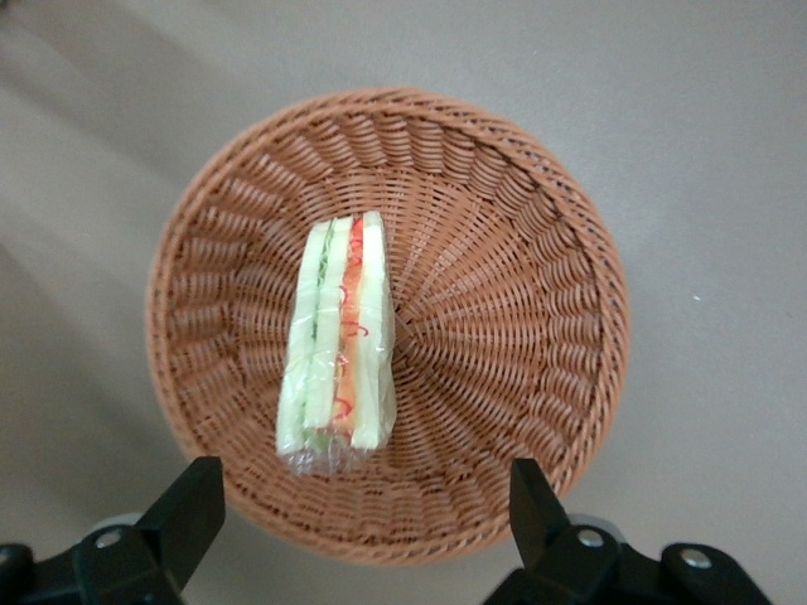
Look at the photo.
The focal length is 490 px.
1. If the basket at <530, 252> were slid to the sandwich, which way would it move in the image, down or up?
down
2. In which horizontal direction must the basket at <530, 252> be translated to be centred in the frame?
left
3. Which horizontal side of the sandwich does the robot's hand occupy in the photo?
right
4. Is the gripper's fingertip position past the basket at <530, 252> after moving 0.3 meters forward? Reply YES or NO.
YES.
